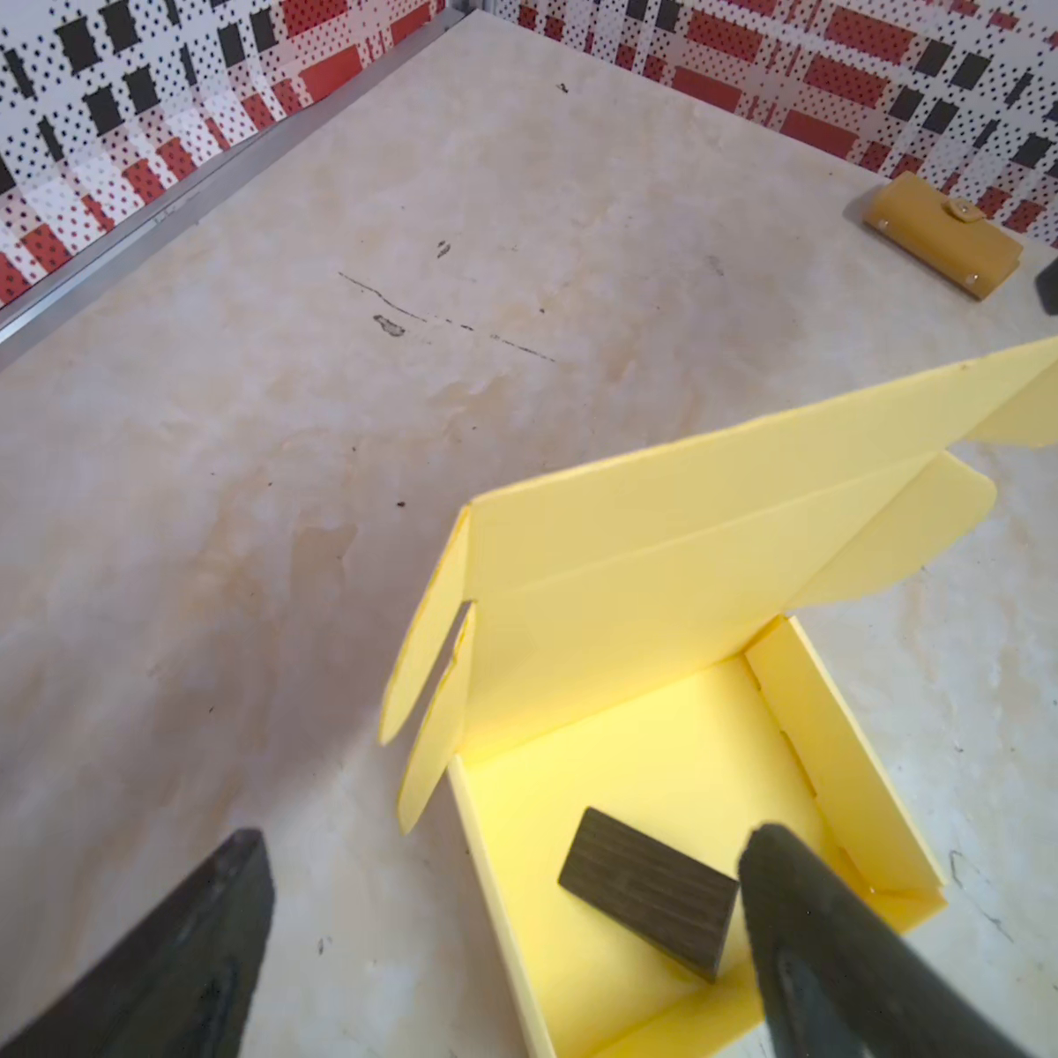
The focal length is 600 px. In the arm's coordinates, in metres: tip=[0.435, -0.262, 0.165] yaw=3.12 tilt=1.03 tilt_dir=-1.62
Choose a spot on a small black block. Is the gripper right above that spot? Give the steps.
Small black block: pixel (644, 901)
Where the gripper would land: (481, 904)
Error right in the picture ≈ 0.060 m
Error up in the picture ≈ 0.000 m
Picture right, in the arm's axes = (cos(yaw), sin(yaw)) = (cos(3.12), sin(3.12)) = (-1.000, 0.022)
Picture up, in the arm's axes = (-sin(yaw), cos(yaw)) = (-0.022, -1.000)
Move = error right * picture right + error up * picture up = 0.060 * (-1.000, 0.022) + 0.000 * (-0.022, -1.000) = (-0.060, 0.001) m
Target = tip + move = (0.435, -0.262) + (-0.060, 0.001) = (0.375, -0.261) m
Distance to move = sqrt((-0.060)^2 + 0.001^2) = 0.060 m
Lined up (within 0.02 m)? 0.060 >= 0.02, so no
